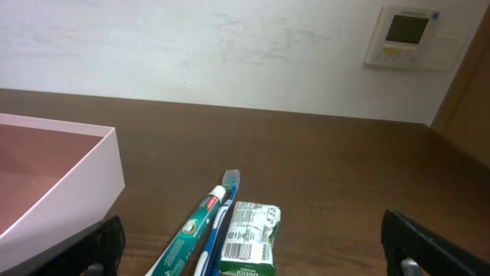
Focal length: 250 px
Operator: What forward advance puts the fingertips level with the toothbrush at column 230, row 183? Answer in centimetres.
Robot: 22.2 centimeters
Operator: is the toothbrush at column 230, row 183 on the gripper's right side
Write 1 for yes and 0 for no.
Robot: 0
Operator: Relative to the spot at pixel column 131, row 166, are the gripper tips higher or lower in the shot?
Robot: lower
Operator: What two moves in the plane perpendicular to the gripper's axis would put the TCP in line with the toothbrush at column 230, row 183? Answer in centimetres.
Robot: left by 1.8 centimeters, down by 13.5 centimeters
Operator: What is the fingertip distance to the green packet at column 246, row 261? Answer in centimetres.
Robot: 15.9 centimeters
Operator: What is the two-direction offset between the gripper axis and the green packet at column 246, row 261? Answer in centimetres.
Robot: right by 0.3 centimeters, down by 13.1 centimeters
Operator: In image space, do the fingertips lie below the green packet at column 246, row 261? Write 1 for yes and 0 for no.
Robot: 0
